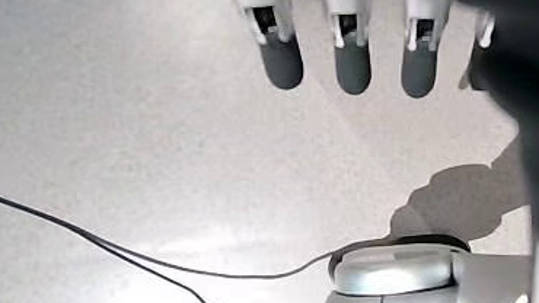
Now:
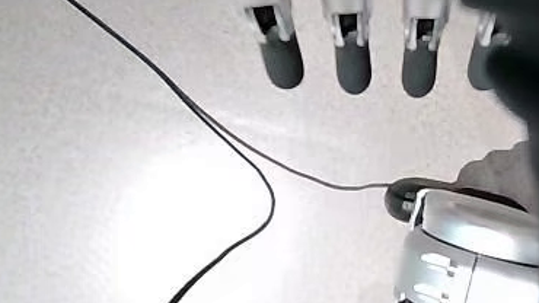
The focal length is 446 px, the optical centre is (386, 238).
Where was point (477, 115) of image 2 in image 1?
[387, 170]
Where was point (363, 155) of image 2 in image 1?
[295, 240]
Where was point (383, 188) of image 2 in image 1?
[324, 263]
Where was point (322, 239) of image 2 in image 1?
out of view
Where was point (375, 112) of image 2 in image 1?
[295, 197]
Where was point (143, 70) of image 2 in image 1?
[56, 231]
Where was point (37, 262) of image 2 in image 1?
out of view
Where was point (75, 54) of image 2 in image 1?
out of view
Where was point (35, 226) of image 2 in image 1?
out of view
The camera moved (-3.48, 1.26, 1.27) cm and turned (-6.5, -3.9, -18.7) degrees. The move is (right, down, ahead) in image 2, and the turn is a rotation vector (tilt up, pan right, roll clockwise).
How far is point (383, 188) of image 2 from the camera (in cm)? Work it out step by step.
Match in image 1: (324, 263)
Lens distortion: small
Without the rotation = (324, 263) rotated by (6.5, 3.9, 18.7) degrees = (358, 197)
Disparity in x = 358 − 383 = -25 px
Pixels from centre = 358 − 386 = -28 px
Depth = (focal length × move right − pixels from centre × move ahead) ÷ disparity = (446 × (-3.48) − (-28) × 1.27) ÷ (-25) = (-1552.08 − (-35.56)) ÷ (-25) = -1516.52 ÷ (-25) = 60.7 cm
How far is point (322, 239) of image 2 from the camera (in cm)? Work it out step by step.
Match in image 1: out of view, so can't triangulate
Depth by eye ≈ 60.5 cm
